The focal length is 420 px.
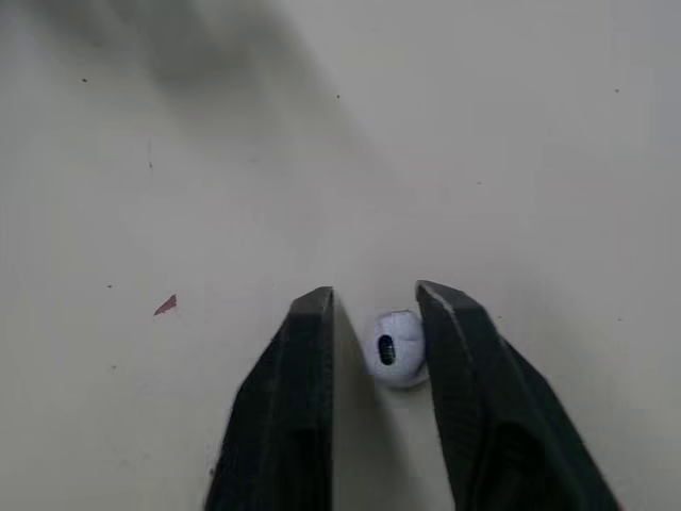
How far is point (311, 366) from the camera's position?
0.069m

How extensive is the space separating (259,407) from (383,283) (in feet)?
0.163

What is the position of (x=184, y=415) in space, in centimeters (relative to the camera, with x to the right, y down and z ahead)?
(-3.7, 3.6, 9.6)

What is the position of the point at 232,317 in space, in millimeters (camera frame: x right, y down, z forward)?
(-28, 15, 104)

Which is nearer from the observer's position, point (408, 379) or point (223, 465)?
point (223, 465)

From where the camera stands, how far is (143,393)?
98 mm

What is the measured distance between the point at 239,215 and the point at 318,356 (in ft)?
0.191

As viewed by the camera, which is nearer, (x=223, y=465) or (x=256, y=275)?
(x=223, y=465)

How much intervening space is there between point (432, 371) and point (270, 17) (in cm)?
13.3

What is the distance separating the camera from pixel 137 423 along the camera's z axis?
0.313ft

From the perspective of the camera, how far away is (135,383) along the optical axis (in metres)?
0.099

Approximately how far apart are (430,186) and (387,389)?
0.058 m

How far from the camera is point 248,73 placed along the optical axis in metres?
0.137

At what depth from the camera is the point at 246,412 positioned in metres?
0.064

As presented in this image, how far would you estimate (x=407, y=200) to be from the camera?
0.383ft

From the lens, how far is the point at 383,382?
94 mm

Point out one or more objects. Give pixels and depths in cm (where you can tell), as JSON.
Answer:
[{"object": "table", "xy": [511, 128]}, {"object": "earbud", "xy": [396, 347], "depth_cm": 9.2}]

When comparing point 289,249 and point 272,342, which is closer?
point 272,342
